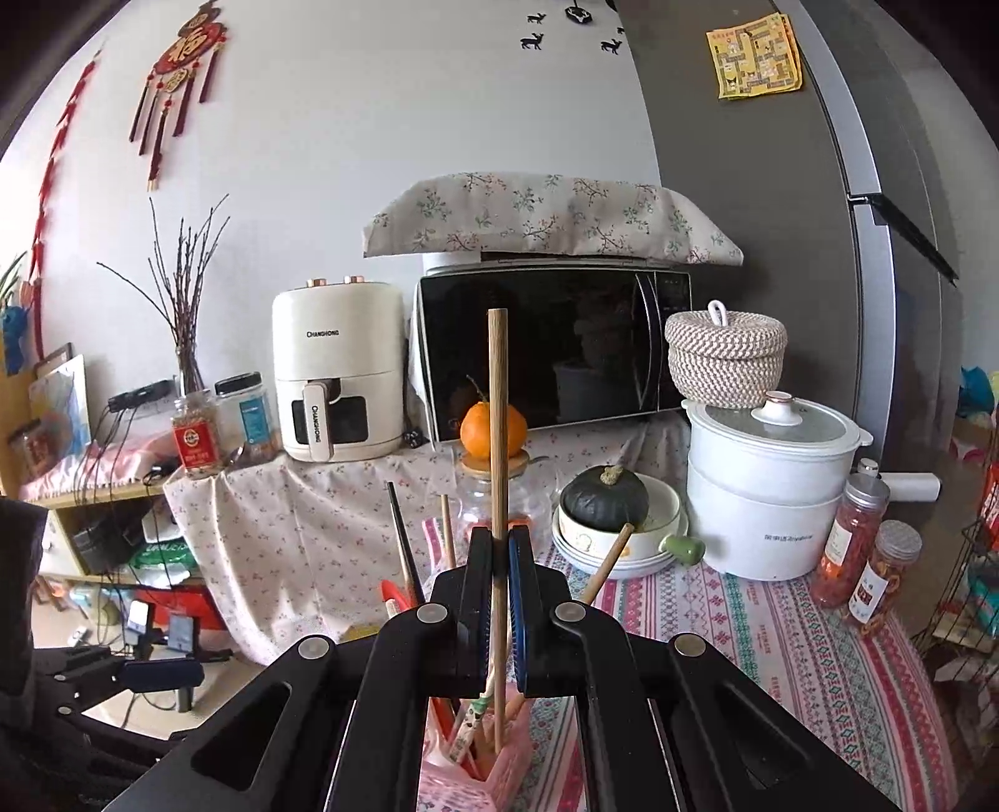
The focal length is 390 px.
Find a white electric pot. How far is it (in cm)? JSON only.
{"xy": [768, 472], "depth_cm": 31.2}
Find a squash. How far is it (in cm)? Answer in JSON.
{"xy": [605, 497], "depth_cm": 41.2}
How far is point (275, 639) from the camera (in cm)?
52.1
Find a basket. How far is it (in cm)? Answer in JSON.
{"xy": [726, 359], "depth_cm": 38.0}
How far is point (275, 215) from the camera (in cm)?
65.1
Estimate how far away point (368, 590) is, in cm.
63.3
